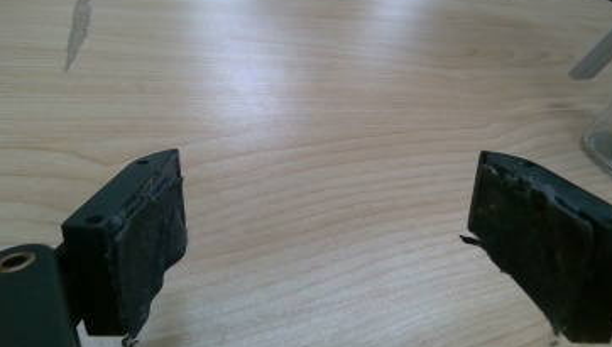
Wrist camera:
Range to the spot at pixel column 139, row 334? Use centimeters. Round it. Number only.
11
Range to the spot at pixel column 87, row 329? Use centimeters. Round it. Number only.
7
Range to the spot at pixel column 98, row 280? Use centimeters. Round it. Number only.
6
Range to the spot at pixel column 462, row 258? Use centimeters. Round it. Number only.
16
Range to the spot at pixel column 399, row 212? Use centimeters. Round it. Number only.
17
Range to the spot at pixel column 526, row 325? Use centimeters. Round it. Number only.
14
